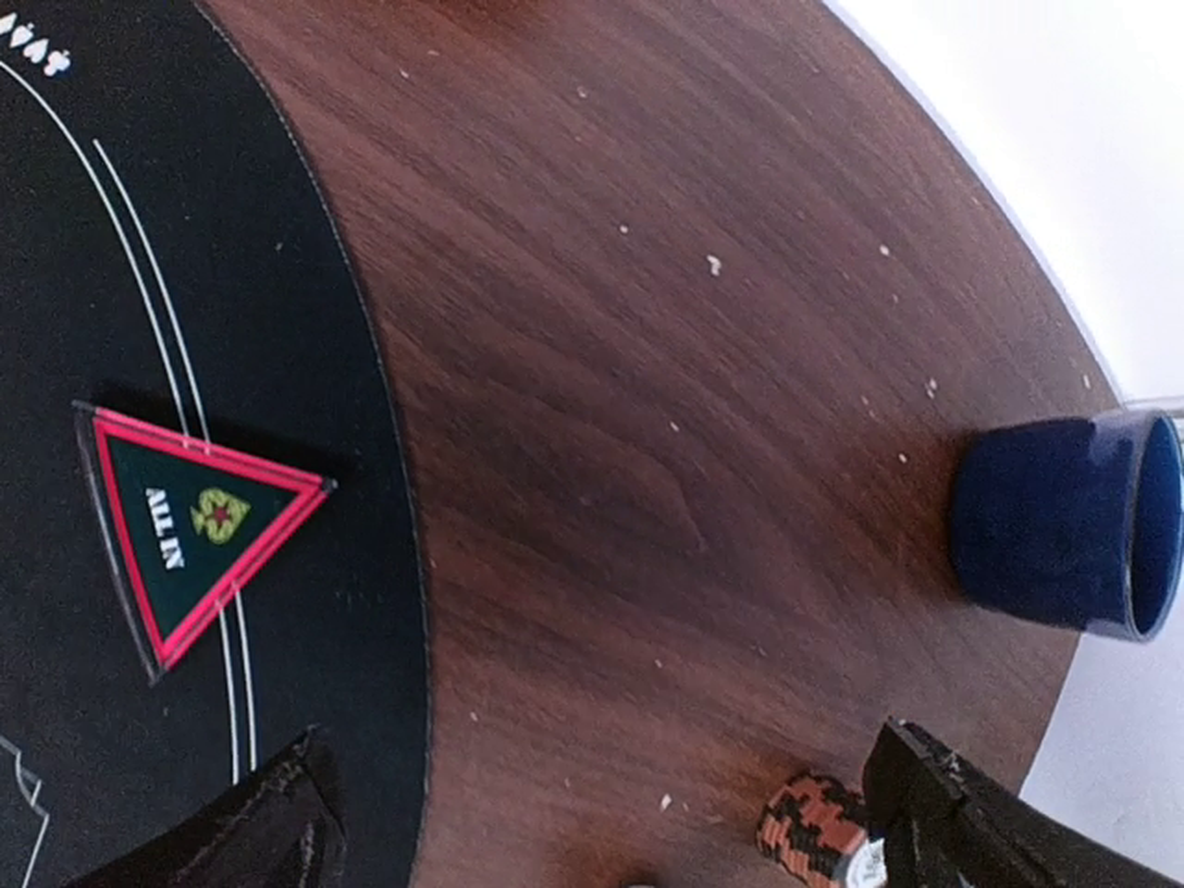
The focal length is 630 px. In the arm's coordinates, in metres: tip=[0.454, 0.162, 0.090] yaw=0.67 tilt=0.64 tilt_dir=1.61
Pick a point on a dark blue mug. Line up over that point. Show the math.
Dark blue mug: at (1066, 518)
Spot straight below the gripper: (501, 668)
Error right in the picture ≈ 0.179 m
Error up in the picture ≈ 0.032 m
Picture right, in the arm's axes = (cos(yaw), sin(yaw)) = (cos(0.67), sin(0.67)) = (0.784, 0.621)
Picture up, in the arm's axes = (-sin(yaw), cos(yaw)) = (-0.621, 0.784)
Move = error right × picture right + error up × picture up = 0.179 × (0.784, 0.621) + 0.032 × (-0.621, 0.784) = (0.120, 0.136) m
New position = tip + move = (0.454, 0.162) + (0.120, 0.136) = (0.574, 0.298) m
Distance to move = √(0.120² + 0.136²) = 0.181 m
Lined up before moving (within 0.02 m)? 0.181 ≥ 0.02, so no
